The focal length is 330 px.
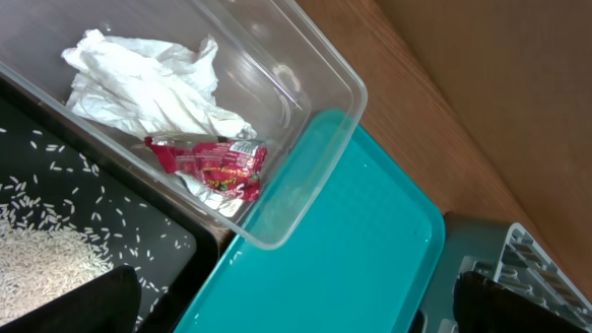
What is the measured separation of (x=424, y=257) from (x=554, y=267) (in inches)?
8.60

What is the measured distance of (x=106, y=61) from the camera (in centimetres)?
26.4

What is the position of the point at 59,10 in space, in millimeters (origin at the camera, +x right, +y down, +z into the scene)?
(-202, -133, 281)

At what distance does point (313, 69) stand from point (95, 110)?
201 millimetres

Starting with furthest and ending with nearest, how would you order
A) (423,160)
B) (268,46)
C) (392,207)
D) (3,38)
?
(423,160) > (392,207) > (268,46) > (3,38)

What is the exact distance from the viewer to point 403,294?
0.484m

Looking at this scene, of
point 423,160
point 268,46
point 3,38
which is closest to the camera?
point 3,38

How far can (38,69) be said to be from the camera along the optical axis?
0.894 ft

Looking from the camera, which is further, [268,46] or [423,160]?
[423,160]

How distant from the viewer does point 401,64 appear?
503mm

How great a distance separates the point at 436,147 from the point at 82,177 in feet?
1.607

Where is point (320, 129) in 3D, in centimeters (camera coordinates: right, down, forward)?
(2.8, -4.3, 38.0)

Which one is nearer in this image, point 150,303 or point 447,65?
point 150,303

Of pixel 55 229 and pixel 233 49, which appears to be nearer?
pixel 55 229

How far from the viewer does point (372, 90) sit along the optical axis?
0.470m

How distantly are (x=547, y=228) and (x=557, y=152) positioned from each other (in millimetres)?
252

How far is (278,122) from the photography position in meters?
0.385

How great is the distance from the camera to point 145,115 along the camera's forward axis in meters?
0.276

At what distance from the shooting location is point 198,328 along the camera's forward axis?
1.081 feet

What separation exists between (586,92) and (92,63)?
0.554 meters

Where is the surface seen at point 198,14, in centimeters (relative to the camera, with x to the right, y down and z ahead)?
(-10.0, -15.7, 34.0)

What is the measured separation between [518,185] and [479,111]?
19.9cm

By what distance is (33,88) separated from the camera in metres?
0.257
